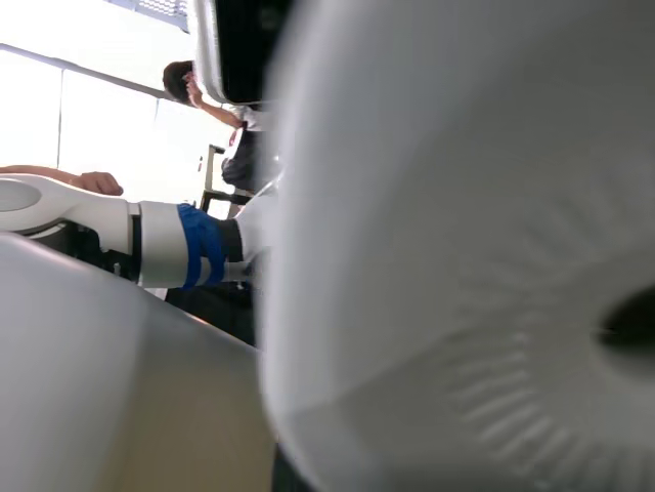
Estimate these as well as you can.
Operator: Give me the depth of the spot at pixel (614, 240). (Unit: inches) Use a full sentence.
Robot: Relative to the camera, the spot at pixel (614, 240) sits at a depth of 2.5 in.
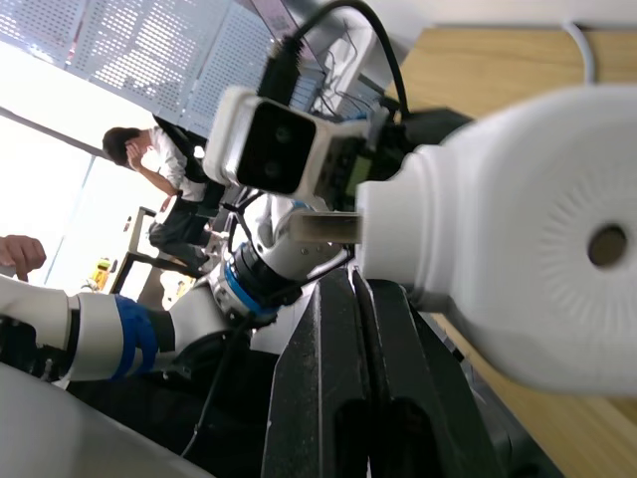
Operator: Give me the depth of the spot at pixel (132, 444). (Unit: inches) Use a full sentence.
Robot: Relative to the camera, the spot at pixel (132, 444) sits at a depth of 8.5 in.
